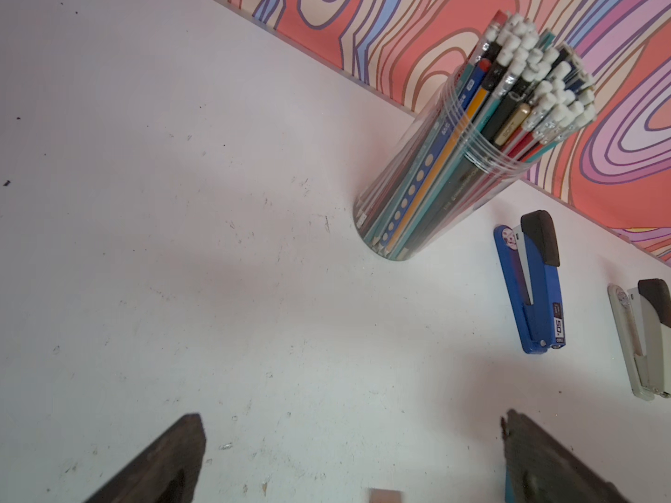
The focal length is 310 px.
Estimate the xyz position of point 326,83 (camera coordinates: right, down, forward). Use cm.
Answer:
(-1.0, -18.8, 37.8)

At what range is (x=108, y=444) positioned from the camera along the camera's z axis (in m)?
0.181

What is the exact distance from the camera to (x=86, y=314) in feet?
0.659

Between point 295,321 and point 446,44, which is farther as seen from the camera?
point 446,44

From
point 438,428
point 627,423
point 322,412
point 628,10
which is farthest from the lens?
point 627,423

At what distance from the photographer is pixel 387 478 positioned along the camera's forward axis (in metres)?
0.228

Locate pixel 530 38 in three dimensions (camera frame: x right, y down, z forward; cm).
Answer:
(10.6, -10.7, 16.4)

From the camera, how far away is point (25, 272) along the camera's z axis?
198mm

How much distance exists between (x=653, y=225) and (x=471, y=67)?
612 millimetres

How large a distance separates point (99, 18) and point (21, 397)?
0.292m

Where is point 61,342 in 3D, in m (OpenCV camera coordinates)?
(-0.159, 0.050, 0.191)

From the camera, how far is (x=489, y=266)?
1.199 ft

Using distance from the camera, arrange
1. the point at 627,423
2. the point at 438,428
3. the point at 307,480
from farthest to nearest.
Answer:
the point at 627,423
the point at 438,428
the point at 307,480

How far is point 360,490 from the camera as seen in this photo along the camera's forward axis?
0.715ft

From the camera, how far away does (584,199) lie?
1.711 ft

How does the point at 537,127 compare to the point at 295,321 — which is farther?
the point at 295,321

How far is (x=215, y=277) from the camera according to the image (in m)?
0.239

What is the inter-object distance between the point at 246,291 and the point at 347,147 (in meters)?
0.191

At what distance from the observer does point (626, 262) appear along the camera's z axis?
1.661 ft

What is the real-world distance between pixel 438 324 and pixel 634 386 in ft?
1.011

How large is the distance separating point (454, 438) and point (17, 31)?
46.4 cm

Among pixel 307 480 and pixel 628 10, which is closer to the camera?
pixel 307 480

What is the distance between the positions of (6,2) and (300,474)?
15.86 inches
